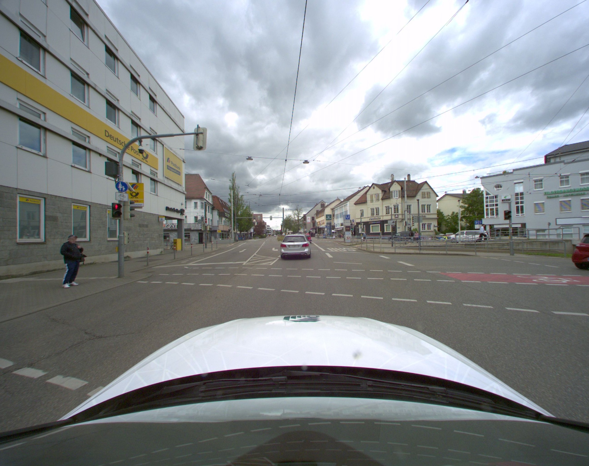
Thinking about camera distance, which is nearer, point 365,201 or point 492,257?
point 492,257

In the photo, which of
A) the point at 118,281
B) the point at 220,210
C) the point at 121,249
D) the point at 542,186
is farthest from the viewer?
the point at 220,210

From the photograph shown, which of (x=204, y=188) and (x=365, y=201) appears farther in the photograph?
(x=365, y=201)

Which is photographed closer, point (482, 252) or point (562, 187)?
point (482, 252)

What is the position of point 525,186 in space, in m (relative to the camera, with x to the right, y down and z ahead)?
(32.33, -6.37, 31.43)

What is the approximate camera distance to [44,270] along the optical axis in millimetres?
9628

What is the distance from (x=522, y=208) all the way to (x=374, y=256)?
33174 mm

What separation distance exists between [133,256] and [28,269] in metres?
6.71

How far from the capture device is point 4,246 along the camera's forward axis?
8232 millimetres

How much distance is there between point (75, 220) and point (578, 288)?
63.9 feet

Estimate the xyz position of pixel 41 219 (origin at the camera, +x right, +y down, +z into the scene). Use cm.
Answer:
(-1124, -54, 961)

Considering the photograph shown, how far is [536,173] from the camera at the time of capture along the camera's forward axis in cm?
3056

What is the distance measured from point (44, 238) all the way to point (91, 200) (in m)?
3.12

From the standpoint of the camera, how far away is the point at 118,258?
46.5 feet

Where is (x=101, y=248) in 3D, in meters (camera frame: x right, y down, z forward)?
(-11.45, 0.95, 12.82)

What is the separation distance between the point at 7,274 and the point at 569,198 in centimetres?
5053

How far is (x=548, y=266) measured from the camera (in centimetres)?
932

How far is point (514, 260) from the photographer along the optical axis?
11111 mm

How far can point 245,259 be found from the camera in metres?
13.6

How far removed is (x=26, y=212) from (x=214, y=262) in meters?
7.69

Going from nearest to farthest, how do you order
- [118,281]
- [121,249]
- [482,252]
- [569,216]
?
[118,281] → [121,249] → [482,252] → [569,216]

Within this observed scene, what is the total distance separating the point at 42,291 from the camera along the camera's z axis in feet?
21.1

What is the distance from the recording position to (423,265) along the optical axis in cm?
979
